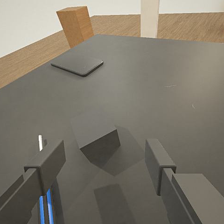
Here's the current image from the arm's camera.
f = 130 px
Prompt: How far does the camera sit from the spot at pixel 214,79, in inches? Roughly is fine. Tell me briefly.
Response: The camera sees the spot at pixel 214,79 at a depth of 8 inches.

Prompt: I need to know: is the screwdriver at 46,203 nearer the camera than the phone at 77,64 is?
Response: yes

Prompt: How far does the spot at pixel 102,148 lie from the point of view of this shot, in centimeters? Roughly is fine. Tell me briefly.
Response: In this image, the depth of the spot at pixel 102,148 is roughly 14 centimeters.

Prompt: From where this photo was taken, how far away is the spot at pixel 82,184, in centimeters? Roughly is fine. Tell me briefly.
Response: From the lens, the spot at pixel 82,184 is about 13 centimeters away.

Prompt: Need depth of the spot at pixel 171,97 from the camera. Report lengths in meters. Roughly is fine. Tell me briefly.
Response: The z-distance from the camera to the spot at pixel 171,97 is 0.20 meters.

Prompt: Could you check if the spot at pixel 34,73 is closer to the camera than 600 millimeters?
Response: yes

